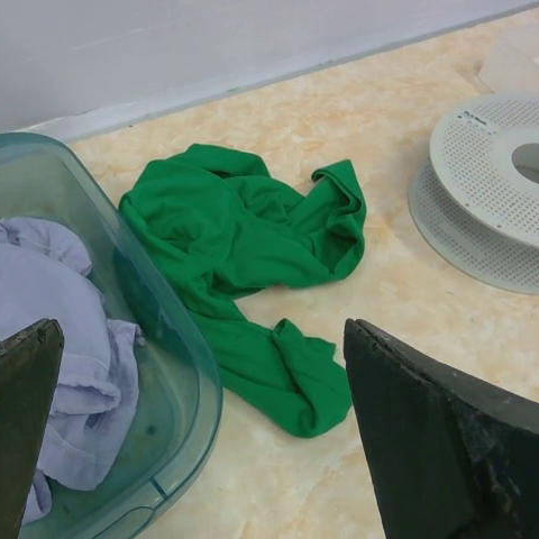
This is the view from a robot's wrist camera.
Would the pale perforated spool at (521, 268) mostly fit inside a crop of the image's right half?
yes
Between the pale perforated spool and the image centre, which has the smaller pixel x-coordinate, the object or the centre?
the centre
